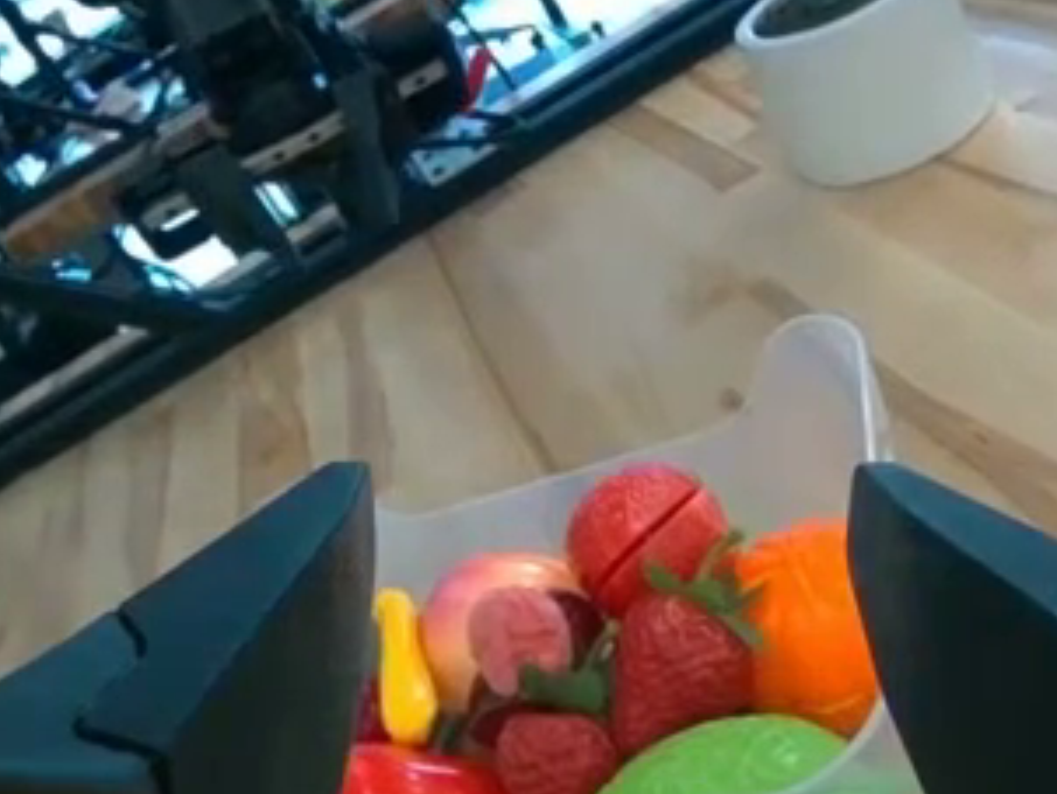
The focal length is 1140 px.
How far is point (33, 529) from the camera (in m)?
0.665
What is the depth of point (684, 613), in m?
0.267
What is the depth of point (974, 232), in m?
0.431
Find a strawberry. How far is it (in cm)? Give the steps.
Location: (551, 757)
Edges: (504, 787), (608, 738)
Size in the image = √((608 − 504)² + (787 − 738)²) = 115 px
Real size ≈ 2.7 cm
Depth = focal length × real size / size in the image = 1140 × 2.7 / 115 = 26.8 cm
